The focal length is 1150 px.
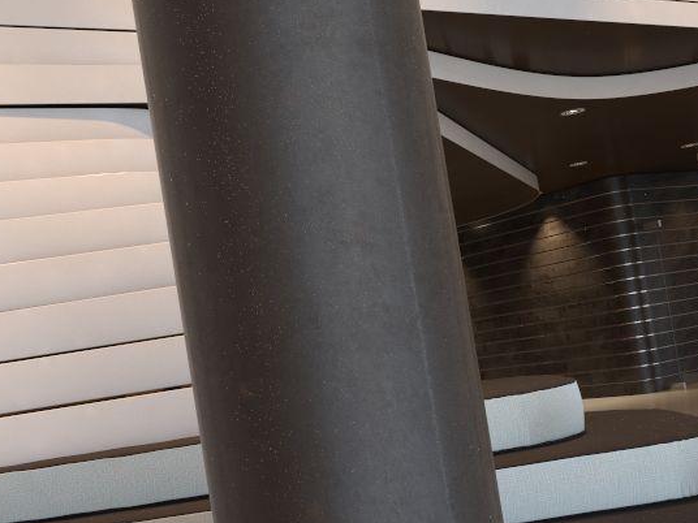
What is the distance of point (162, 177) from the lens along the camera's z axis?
147 cm

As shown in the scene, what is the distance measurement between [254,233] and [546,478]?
2.01 m

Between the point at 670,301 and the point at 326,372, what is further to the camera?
the point at 670,301

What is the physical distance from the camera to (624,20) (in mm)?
7367

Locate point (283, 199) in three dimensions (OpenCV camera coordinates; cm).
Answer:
(-8, -7, 134)

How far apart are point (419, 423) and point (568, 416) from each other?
88.6 inches

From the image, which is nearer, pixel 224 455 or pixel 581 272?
pixel 224 455

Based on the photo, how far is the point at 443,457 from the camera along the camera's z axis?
53.5 inches

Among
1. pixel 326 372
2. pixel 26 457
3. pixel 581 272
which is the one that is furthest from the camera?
pixel 581 272

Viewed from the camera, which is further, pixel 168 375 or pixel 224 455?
pixel 168 375

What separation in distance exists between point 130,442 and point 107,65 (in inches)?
78.3

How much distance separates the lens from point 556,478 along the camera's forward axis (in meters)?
3.14

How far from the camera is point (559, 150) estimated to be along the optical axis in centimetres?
1127

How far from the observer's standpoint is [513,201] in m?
13.5

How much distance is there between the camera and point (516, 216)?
50.6 ft

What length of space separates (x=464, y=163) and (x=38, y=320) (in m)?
6.30

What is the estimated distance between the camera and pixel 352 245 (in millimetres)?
1345

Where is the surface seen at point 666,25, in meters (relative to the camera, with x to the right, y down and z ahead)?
(2.08, -1.54, 7.62)

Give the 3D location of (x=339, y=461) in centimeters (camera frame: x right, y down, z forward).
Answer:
(-1, 23, 132)

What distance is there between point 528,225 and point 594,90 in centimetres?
646

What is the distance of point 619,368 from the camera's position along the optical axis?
46.6 ft

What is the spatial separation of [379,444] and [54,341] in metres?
2.87

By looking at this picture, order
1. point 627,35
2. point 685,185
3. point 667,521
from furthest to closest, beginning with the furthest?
point 685,185, point 627,35, point 667,521
